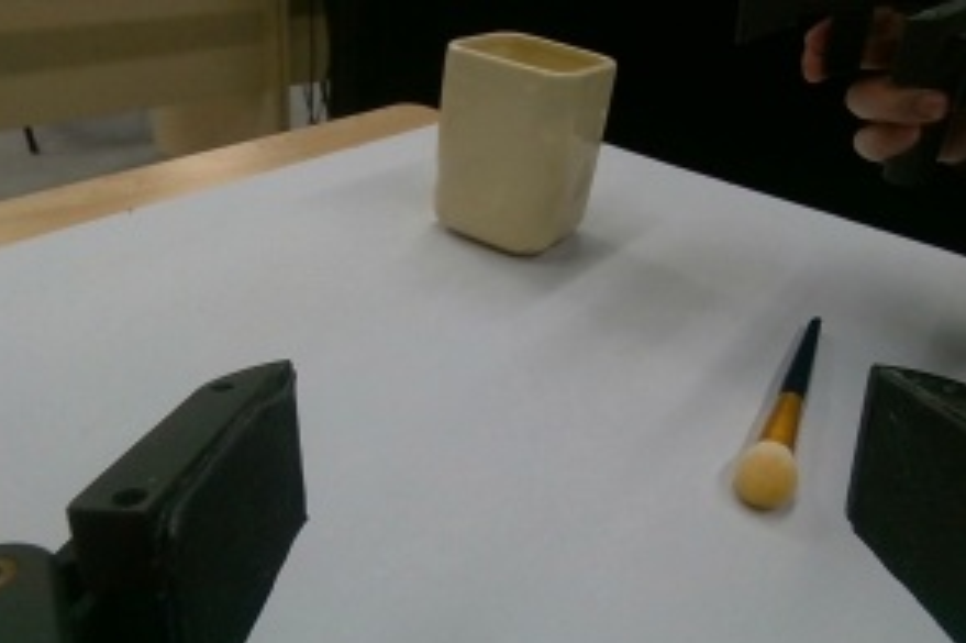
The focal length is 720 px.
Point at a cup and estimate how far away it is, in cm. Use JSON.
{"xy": [525, 87], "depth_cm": 38.5}
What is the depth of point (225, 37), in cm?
176.1
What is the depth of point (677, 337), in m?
0.394
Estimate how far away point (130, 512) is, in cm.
6.1
